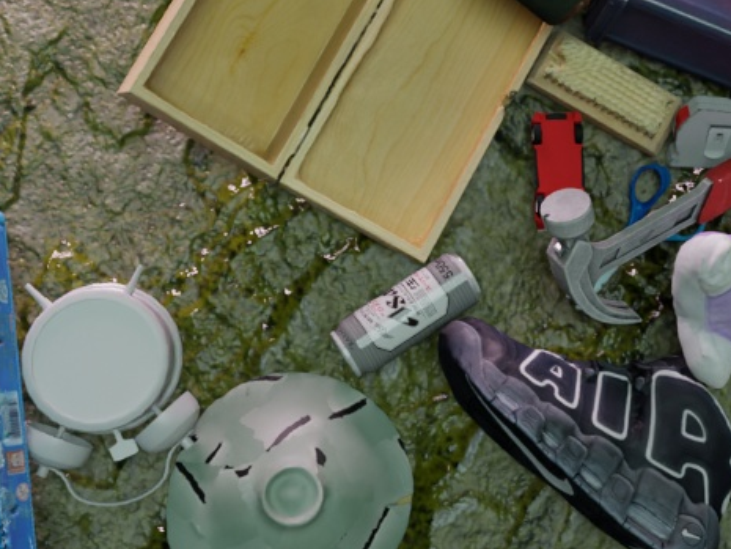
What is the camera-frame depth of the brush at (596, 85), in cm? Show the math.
Edge pixels: (541, 54), (671, 130)
True size across the view ≈ 11.5 cm
Apparent size = √((671 − 541)² + (130 − 54)²) = 151 px
Focal length ≈ 1440 px
Distance from the camera = focal length × true size / apparent size = 1440 × 11.5 / 151 = 109.7 cm
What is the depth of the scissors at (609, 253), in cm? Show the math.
Edge pixels: (548, 253), (711, 185)
True size across the view ≈ 13.5 cm
Apparent size = √((711 − 548)² + (253 − 185)²) = 177 px
Distance from the camera = focal length × true size / apparent size = 1440 × 13.5 / 177 = 109.8 cm
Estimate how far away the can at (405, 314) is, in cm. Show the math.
Edge pixels: (341, 355), (471, 270)
True size across the view ≈ 11.2 cm
Apparent size = √((471 − 341)² + (355 − 270)²) = 155 px
Distance from the camera = focal length × true size / apparent size = 1440 × 11.2 / 155 = 104.1 cm
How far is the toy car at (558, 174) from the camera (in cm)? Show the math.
Edge pixels: (539, 112), (544, 228)
True size across the view ≈ 8.8 cm
Apparent size = √((544 − 539)² + (228 − 112)²) = 116 px
Distance from the camera = focal length × true size / apparent size = 1440 × 8.8 / 116 = 109.2 cm
